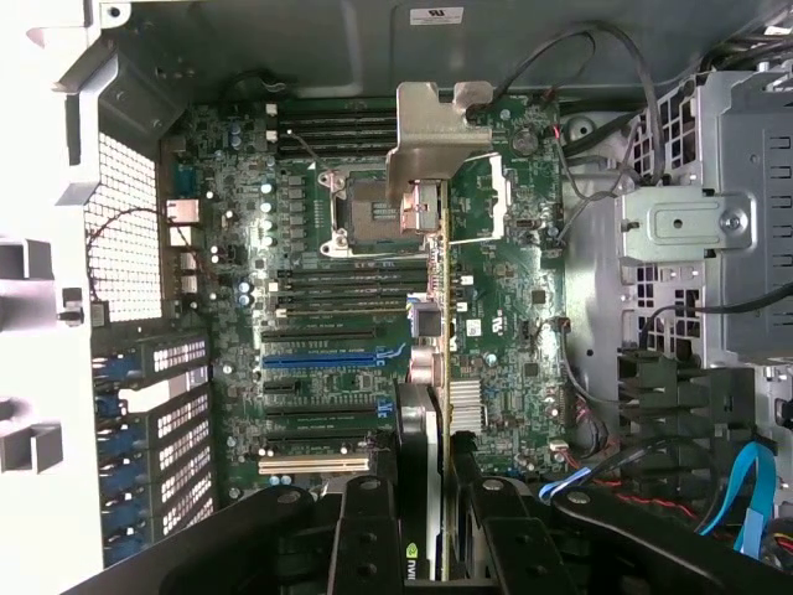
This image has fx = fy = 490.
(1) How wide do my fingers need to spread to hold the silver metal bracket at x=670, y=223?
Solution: 4.7 cm
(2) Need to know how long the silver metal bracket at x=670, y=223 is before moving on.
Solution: 9.0 cm
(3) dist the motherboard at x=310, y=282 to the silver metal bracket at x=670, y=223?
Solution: 25.8 cm
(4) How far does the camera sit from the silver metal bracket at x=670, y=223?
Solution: 31.2 cm
